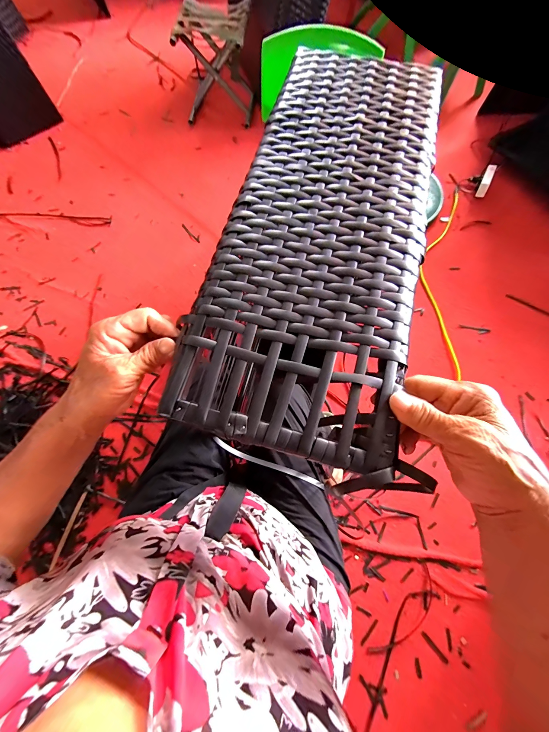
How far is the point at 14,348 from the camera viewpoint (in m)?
0.95

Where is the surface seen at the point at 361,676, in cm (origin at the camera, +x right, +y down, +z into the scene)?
(22.5, 80.7, 68.5)

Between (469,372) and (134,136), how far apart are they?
1.82 metres

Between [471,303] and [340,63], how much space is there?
0.99 meters

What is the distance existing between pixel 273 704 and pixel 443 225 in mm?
1446

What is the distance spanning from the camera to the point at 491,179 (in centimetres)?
114.6

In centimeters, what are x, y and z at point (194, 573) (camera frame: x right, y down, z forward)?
(-7.1, 18.0, 22.8)

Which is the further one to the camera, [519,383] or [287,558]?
[519,383]

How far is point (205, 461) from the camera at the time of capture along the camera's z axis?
459 mm

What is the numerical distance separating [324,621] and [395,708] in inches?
27.02

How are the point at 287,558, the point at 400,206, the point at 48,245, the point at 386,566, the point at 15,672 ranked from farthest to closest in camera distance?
1. the point at 48,245
2. the point at 386,566
3. the point at 287,558
4. the point at 400,206
5. the point at 15,672

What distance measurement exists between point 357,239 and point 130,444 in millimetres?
904

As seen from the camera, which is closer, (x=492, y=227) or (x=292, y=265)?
(x=292, y=265)

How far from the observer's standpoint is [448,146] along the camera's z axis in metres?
1.31

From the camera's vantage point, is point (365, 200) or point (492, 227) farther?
point (492, 227)

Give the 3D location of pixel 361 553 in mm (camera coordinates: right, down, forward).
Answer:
(246, 540, 764)

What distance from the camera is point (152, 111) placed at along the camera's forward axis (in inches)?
51.95

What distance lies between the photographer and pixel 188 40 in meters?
1.15

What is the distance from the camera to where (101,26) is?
1.55 metres

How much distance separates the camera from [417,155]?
0.29 meters

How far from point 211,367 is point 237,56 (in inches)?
67.50

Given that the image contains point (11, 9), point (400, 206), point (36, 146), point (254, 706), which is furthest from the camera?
point (11, 9)

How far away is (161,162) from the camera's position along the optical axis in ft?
4.12
